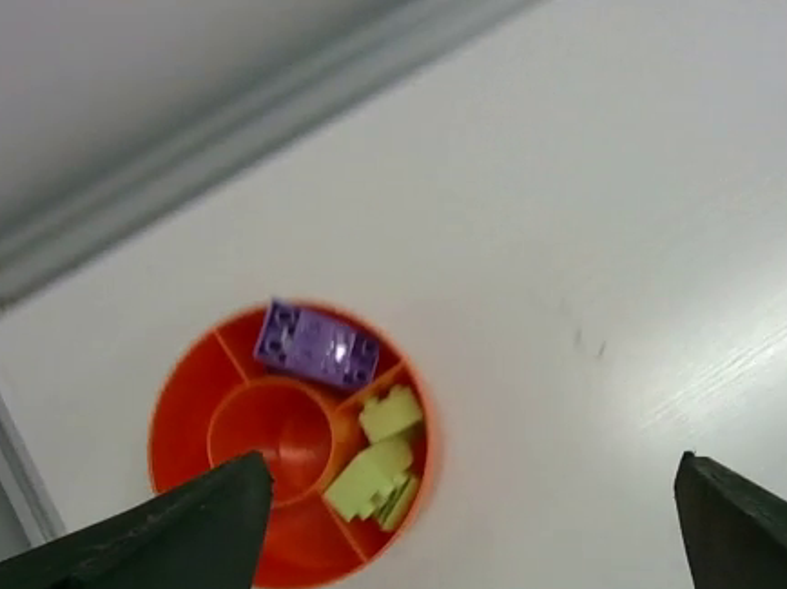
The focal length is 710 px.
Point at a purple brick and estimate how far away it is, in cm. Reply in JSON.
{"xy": [318, 341], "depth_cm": 36.7}
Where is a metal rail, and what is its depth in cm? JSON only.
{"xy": [243, 122], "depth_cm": 48.8}
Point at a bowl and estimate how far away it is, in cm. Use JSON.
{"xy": [189, 394], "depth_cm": 38.4}
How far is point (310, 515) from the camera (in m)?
0.390
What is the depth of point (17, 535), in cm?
49.7
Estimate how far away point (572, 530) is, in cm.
44.4
